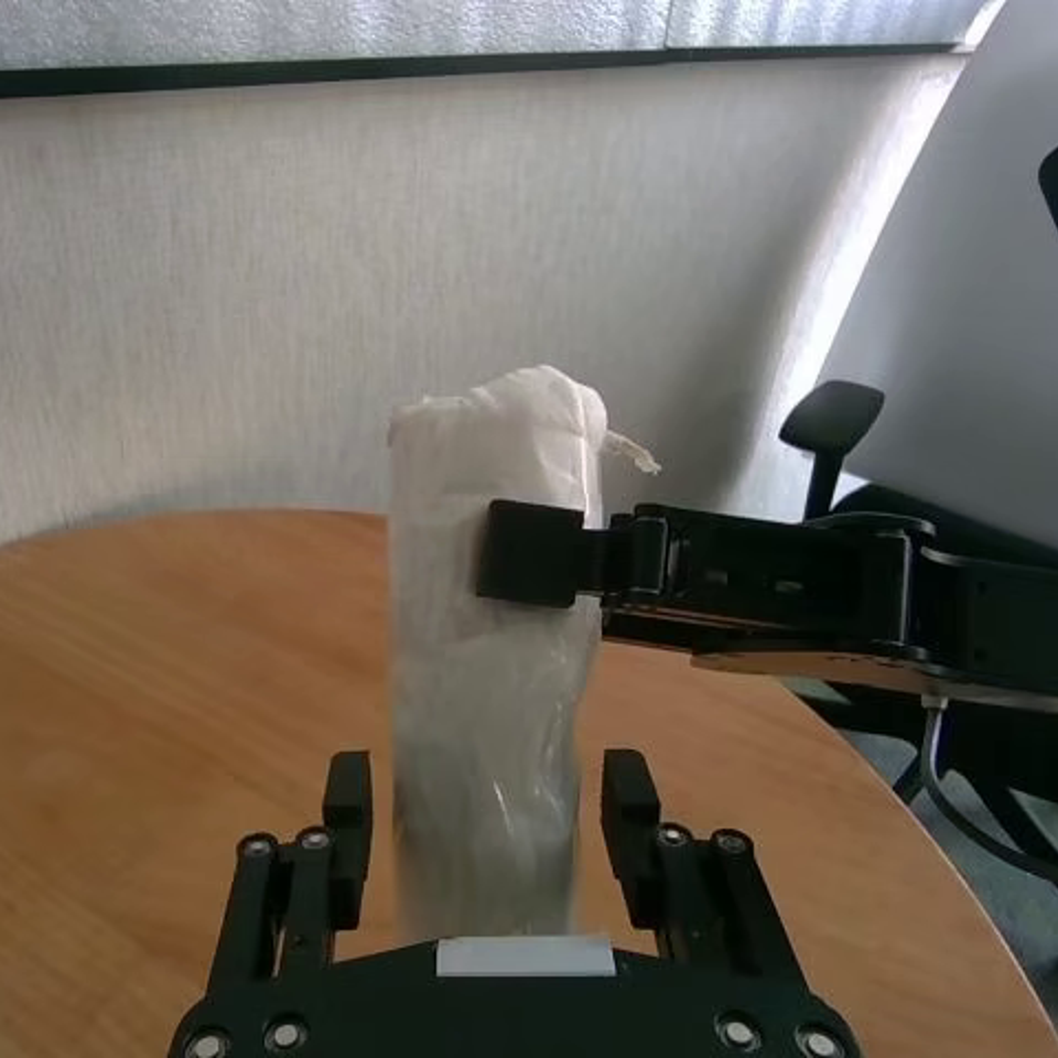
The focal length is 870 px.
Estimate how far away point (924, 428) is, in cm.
112.1
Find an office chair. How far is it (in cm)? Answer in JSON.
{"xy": [843, 422], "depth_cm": 103.7}
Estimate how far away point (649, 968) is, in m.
0.10
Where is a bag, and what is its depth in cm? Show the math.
Location: (490, 664)
Edge pixels: (391, 651), (596, 651)
Apparent size = 596 − 391 = 205 px
True size ≈ 3.8 cm
Depth = focal length × true size / apparent size = 870 × 3.8 / 205 = 16.1 cm
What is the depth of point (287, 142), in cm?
52.4
